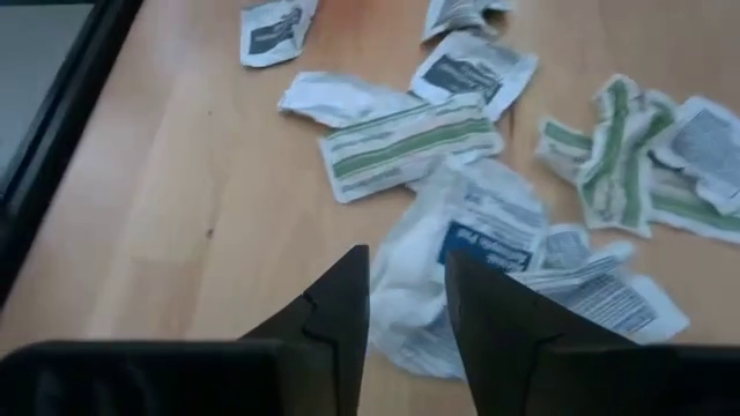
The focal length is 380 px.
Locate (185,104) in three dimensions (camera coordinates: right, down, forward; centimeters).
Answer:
(-11.1, -6.4, 23.0)

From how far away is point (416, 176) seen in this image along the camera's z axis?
17.2 centimetres

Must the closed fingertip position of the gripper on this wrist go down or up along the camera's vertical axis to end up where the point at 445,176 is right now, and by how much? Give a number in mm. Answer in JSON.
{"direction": "up", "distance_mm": 33}

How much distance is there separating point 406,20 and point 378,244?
0.454 feet

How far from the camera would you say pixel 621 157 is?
6.40 inches

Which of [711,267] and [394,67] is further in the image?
[394,67]

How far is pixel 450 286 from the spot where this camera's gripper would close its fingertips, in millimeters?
15

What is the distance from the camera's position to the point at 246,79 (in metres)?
0.231

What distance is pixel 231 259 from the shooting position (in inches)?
7.24

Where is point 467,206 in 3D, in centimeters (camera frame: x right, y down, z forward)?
(4.2, -0.1, 15.7)

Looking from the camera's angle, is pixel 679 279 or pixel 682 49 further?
pixel 682 49

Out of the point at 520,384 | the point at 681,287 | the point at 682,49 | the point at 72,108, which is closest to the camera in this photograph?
the point at 520,384

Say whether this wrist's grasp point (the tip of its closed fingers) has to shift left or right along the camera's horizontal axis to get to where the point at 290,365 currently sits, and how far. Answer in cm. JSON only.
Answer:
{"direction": "left", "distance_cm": 1.8}

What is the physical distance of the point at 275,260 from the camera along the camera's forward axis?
18.1 centimetres

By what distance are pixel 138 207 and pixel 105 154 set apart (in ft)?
0.149

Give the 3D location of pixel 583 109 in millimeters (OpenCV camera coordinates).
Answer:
(107, -49, 185)

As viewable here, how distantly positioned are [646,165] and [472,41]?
10.5 centimetres

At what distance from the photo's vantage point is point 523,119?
0.610ft

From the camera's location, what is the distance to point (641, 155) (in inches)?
6.46

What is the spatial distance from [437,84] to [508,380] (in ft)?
0.518

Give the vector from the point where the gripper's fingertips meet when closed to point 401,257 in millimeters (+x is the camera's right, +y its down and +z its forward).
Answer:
(4, 1, 46)

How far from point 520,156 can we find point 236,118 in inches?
6.22

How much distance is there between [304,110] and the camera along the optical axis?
0.197m

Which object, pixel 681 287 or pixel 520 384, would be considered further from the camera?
pixel 681 287

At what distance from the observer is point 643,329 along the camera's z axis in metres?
0.137

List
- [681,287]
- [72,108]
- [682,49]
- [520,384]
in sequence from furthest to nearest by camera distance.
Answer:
[72,108], [682,49], [681,287], [520,384]

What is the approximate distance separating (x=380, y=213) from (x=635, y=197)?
0.111 metres
